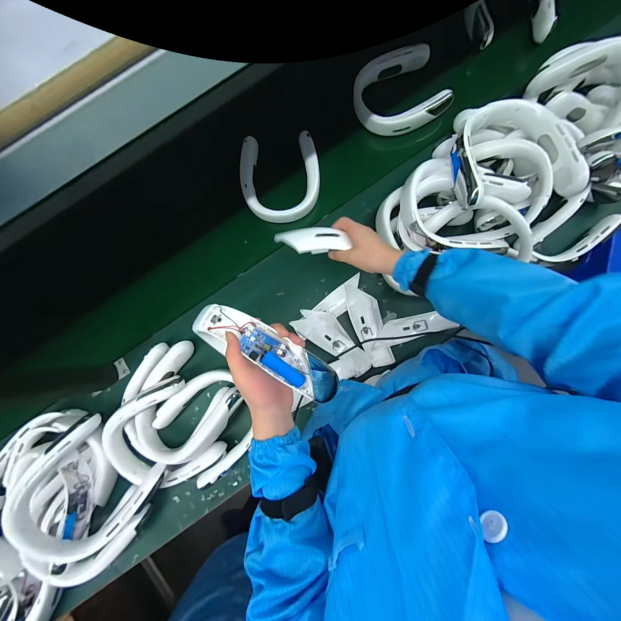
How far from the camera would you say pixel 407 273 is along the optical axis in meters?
0.394

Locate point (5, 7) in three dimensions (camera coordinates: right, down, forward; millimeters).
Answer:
(-246, -244, 214)

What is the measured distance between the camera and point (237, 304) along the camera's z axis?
2.035ft

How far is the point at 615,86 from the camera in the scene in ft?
1.883

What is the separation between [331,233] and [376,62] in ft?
1.701

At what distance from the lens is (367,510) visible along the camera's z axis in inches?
9.52

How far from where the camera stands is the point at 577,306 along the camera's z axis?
10.08 inches

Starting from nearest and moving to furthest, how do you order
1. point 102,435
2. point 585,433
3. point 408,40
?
point 585,433, point 102,435, point 408,40

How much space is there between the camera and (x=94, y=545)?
18.22 inches

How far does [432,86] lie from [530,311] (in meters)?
0.743

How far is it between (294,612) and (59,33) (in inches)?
23.35

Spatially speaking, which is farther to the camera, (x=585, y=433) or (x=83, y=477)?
(x=83, y=477)

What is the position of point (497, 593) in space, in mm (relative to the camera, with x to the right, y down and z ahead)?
(98, 148, 139)

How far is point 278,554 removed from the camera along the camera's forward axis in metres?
0.286

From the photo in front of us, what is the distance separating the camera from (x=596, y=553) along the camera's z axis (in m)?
0.137

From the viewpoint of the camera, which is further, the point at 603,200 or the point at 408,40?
the point at 408,40

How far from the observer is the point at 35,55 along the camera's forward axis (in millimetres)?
238

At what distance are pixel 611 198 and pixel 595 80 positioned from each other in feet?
0.929

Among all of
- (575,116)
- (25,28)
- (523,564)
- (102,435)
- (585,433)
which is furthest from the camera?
(575,116)

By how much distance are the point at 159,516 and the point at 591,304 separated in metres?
0.810

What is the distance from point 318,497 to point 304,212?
54.0 cm

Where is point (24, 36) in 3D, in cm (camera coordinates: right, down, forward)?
(-24.6, -23.5, 22.8)
